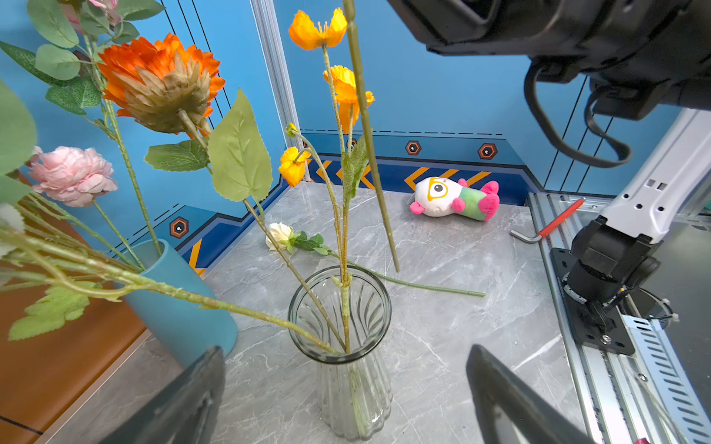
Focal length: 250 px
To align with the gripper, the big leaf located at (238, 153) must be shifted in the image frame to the right.
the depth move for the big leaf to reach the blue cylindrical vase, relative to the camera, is farther
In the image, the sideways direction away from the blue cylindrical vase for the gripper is right.
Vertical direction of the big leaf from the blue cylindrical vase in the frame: up
